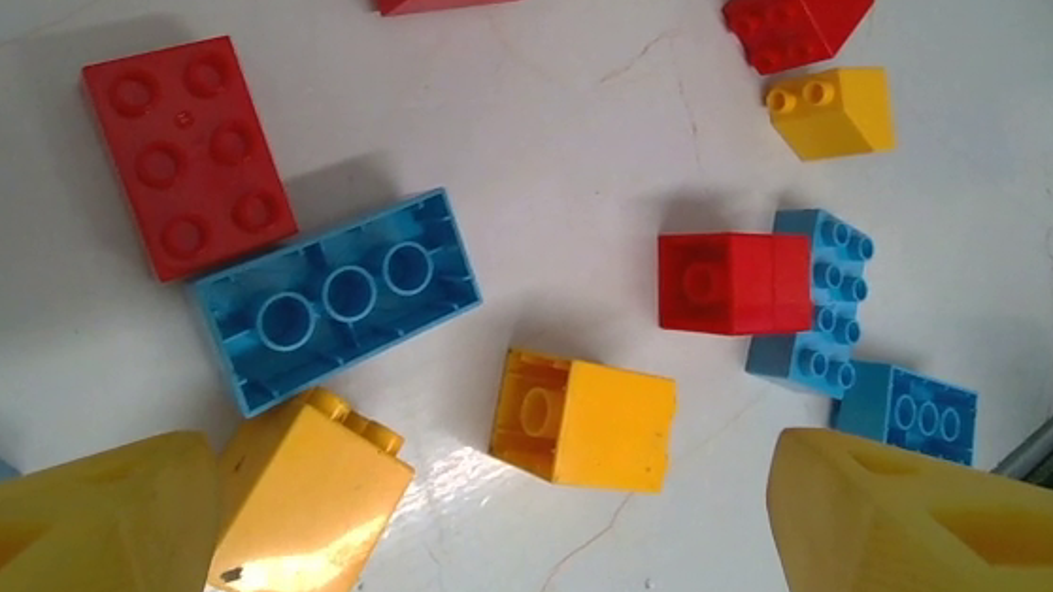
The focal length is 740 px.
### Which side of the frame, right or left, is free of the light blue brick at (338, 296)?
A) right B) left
A)

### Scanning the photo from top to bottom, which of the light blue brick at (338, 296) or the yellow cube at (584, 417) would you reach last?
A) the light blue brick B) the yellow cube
B)

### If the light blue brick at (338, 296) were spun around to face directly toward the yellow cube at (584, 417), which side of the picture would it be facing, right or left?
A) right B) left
A)

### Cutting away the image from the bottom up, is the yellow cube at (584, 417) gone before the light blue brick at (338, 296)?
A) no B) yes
B)

